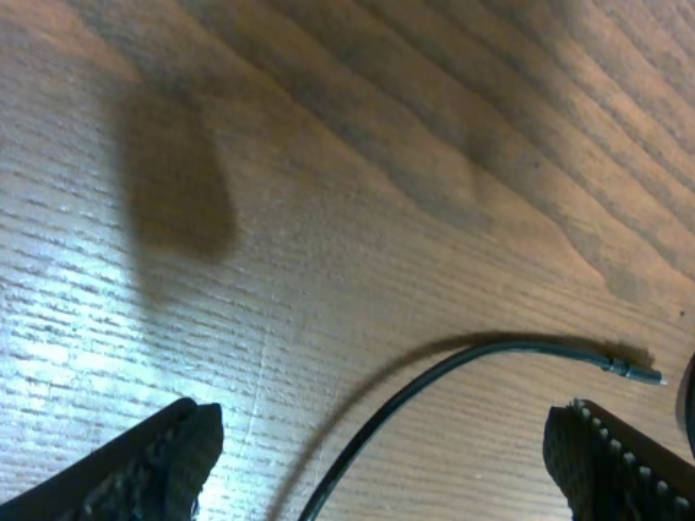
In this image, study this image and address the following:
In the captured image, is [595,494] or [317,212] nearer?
[595,494]

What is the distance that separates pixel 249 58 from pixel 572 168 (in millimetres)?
104

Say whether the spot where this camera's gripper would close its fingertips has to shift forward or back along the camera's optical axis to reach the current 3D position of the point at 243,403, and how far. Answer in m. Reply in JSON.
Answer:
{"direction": "forward", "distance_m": 0.046}

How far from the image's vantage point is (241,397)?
0.141 meters

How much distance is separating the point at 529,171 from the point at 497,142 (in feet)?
0.050

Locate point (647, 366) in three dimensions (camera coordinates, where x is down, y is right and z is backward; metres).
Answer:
(0.044, 0.123, -0.182)

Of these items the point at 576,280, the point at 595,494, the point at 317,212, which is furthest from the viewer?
the point at 576,280

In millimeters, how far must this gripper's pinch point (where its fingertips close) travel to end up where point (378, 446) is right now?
69

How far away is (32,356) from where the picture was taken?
0.406ft

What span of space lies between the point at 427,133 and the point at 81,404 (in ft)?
0.393

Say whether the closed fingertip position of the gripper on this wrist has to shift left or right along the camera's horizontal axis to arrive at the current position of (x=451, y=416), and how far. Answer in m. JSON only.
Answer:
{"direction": "right", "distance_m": 0.030}

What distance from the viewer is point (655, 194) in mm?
160

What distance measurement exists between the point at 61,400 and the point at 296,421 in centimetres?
6.3

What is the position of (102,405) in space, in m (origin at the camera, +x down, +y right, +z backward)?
(0.039, -0.066, -0.131)

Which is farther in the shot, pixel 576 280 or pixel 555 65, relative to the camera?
pixel 576 280

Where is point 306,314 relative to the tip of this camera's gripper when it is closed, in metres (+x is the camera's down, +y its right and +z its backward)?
(-0.018, -0.019, -0.044)

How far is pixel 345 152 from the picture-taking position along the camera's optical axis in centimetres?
12.9

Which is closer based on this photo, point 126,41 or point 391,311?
point 126,41

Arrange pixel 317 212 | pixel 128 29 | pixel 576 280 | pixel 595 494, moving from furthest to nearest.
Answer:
pixel 576 280
pixel 317 212
pixel 128 29
pixel 595 494

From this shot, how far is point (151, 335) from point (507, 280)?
10.9cm

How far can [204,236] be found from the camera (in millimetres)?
126

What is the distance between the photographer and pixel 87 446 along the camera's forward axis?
133 mm

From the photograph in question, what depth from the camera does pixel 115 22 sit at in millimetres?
109

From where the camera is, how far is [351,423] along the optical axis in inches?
6.01

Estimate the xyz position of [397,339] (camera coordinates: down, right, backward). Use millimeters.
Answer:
(25, 16, -149)

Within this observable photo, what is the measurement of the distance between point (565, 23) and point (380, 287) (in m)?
0.097

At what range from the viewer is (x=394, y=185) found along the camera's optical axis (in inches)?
5.33
